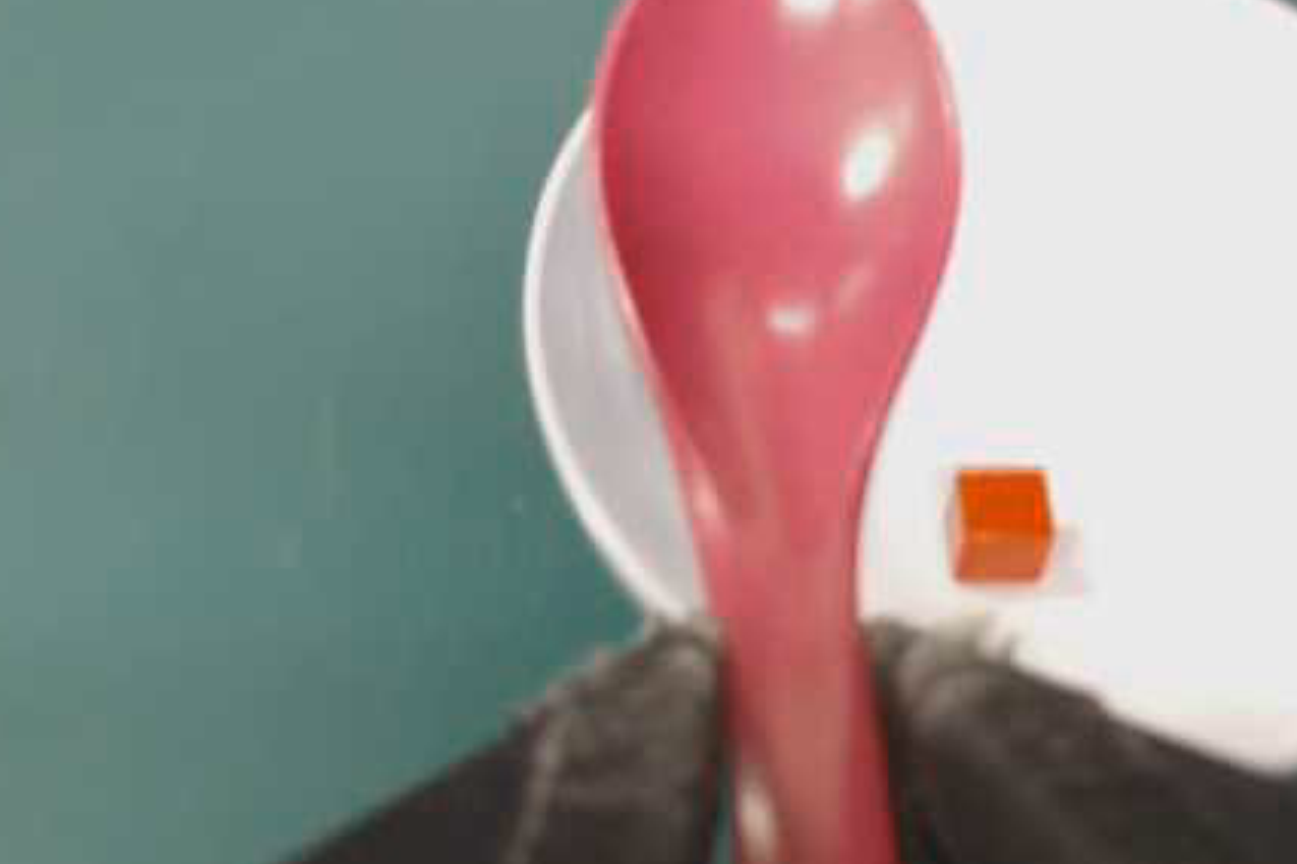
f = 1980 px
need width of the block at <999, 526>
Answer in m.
approximately 0.017 meters
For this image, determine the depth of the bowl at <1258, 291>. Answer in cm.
approximately 34.1 centimeters
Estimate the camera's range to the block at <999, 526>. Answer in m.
approximately 0.323 meters
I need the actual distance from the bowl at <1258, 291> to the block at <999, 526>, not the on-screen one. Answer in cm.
approximately 6.6 centimeters
